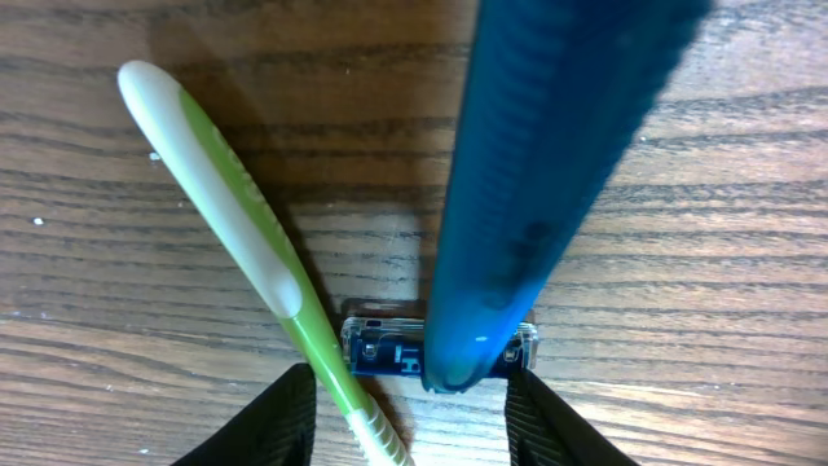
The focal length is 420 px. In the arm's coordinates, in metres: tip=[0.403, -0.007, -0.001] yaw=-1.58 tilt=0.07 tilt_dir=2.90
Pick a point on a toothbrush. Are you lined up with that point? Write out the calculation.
Toothbrush: pixel (174, 122)
Where the gripper would land: (412, 372)
Offset right in the picture: about -0.039 m
Offset up in the picture: about 0.058 m
Picture right, in the arm's axes = (cos(yaw), sin(yaw)) = (cos(-1.58), sin(-1.58)) = (-0.009, -1.000)
Picture up, in the arm's axes = (-sin(yaw), cos(yaw)) = (1.000, -0.009)
Move = offset right * picture right + offset up * picture up = -0.039 * (-0.009, -1.000) + 0.058 * (1.000, -0.009) = (0.058, 0.038) m
New position = tip + move = (0.403, -0.007) + (0.058, 0.038) = (0.461, 0.031) m
Length of the move = sqrt(0.058^2 + 0.038^2) = 0.069 m
Lined up (within 0.02 m)? 0.069 >= 0.02, so no
